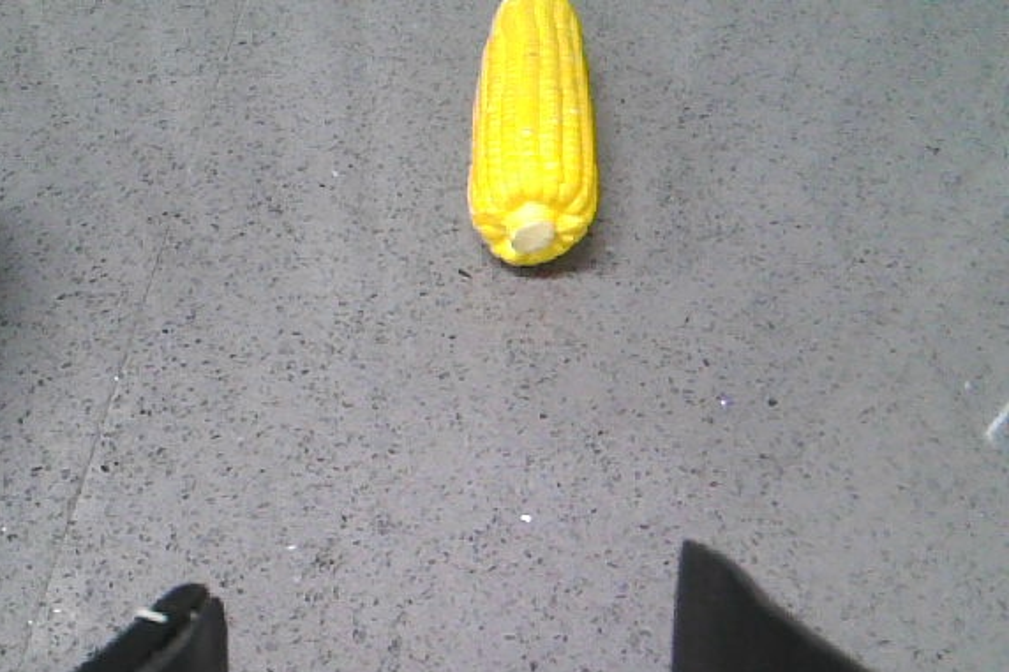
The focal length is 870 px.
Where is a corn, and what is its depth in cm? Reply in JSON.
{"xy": [533, 177], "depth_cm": 31.6}
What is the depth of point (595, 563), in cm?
27.7
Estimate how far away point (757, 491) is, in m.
0.293
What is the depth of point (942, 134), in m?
0.402
